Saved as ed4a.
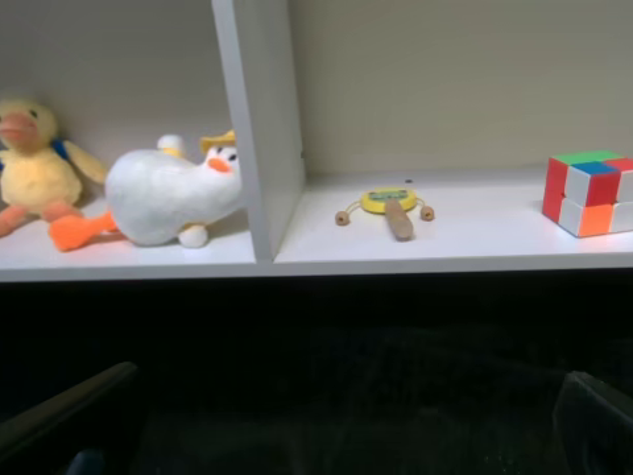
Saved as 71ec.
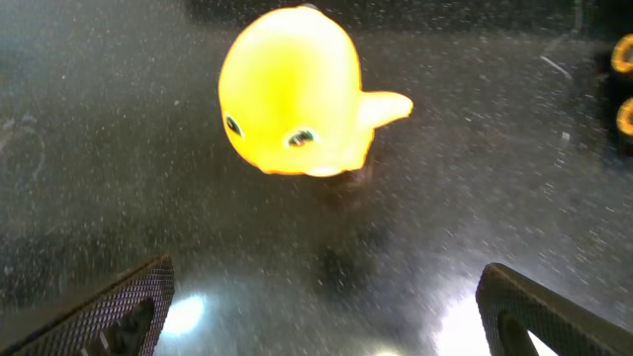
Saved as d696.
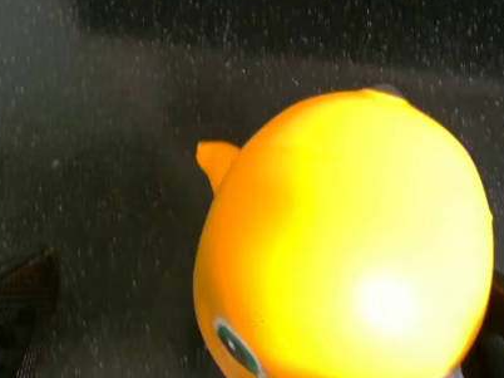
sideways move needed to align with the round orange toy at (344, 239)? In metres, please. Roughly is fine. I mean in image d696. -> Right: 0.02 m
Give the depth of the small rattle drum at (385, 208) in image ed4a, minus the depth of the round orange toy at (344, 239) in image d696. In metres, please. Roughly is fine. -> 0.30 m
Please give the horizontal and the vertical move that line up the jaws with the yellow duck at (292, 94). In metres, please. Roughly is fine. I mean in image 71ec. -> Left: 0.01 m, then up: 0.05 m
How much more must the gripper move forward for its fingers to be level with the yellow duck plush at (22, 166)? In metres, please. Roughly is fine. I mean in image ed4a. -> ~0.30 m
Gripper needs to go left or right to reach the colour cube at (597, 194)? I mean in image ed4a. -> Right
